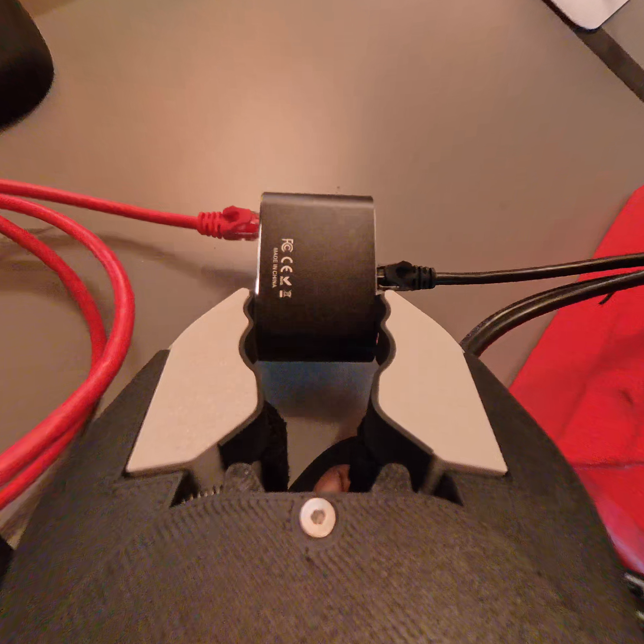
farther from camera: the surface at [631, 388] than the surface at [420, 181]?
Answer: no
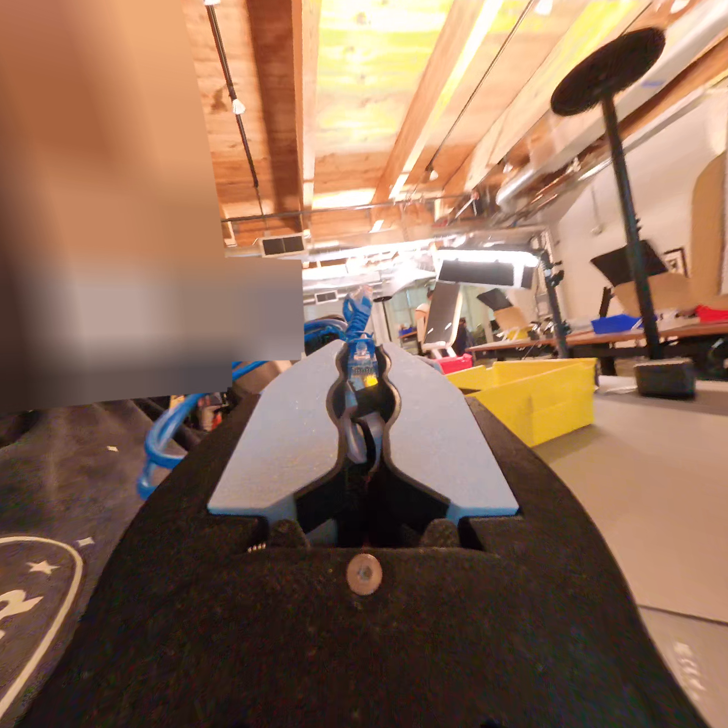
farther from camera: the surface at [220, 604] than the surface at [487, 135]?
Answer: no
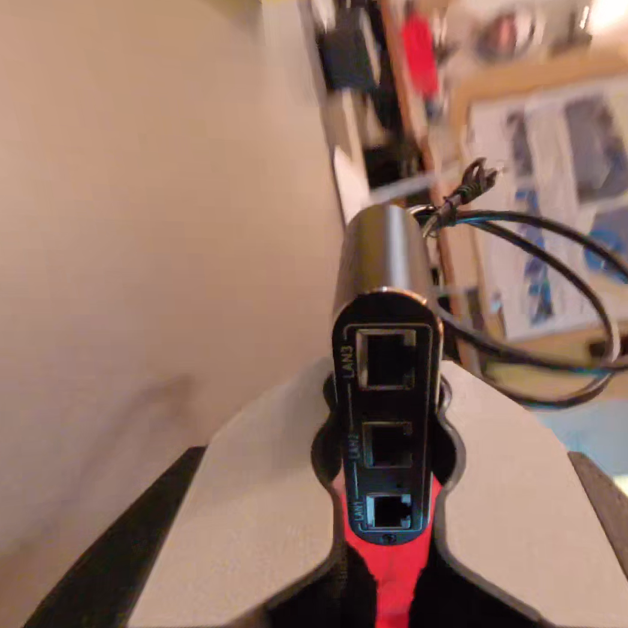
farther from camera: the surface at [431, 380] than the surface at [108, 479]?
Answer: no
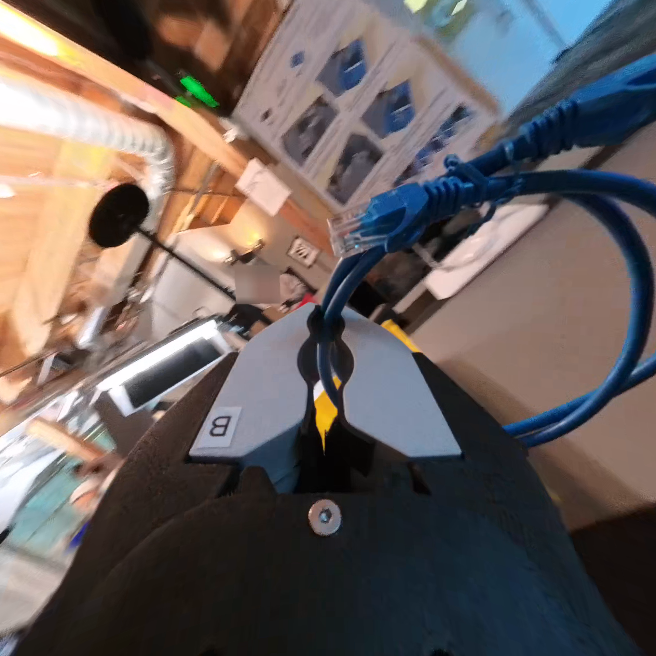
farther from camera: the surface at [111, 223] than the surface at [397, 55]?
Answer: yes
